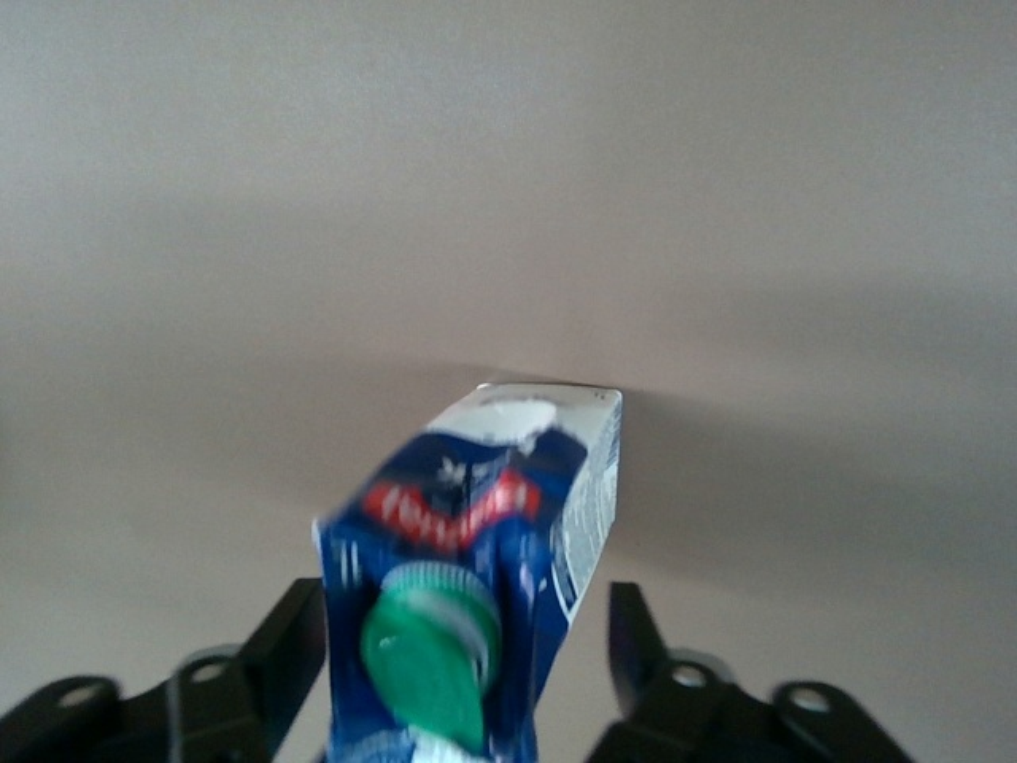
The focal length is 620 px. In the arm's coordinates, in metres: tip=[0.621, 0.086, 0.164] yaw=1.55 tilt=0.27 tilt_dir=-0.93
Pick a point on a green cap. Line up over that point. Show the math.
Green cap: pixel (433, 627)
Going straight down, the gripper lands at: (472, 607)
Gap right in the picture ≈ 0.002 m
Gap up in the picture ≈ 0.018 m (measured in the arm's xy plane; from this camera angle, the point appears below the landing spot)
Picture right, in the arm's axes = (cos(yaw), sin(yaw)) = (cos(1.55), sin(1.55)) = (0.021, 1.000)
Picture up, in the arm's axes = (-sin(yaw), cos(yaw)) = (-1.000, 0.021)
Move = gap right * picture right + gap up * picture up = 0.002 * (0.021, 1.000) + 0.018 * (-1.000, 0.021) = (-0.018, 0.002) m
Goal = tip + move = (0.621, 0.086) + (-0.018, 0.002) = (0.603, 0.088) m
Length of the move = sqrt((-0.018)^2 + 0.002^2) = 0.018 m
Lined up before the move (within 0.02 m)? 0.018 < 0.02, so yes
